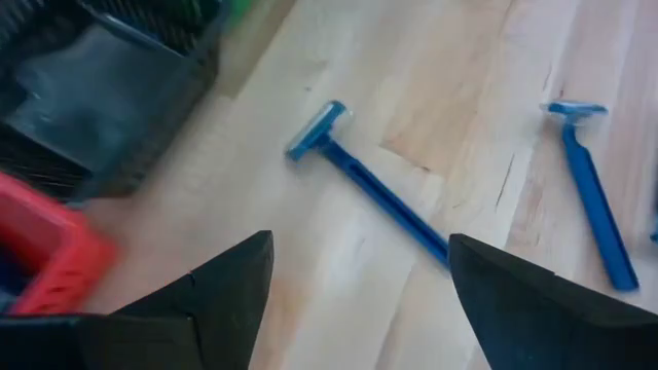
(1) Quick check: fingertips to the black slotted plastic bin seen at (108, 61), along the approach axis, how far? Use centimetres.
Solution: about 10.7 centimetres
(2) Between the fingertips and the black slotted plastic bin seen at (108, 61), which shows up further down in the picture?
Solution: the fingertips
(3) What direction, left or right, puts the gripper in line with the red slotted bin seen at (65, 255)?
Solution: left
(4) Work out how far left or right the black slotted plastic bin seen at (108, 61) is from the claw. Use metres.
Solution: left: 0.140 metres
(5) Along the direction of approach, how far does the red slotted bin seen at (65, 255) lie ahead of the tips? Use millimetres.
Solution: about 16 millimetres
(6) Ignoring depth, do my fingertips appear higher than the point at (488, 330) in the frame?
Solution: yes
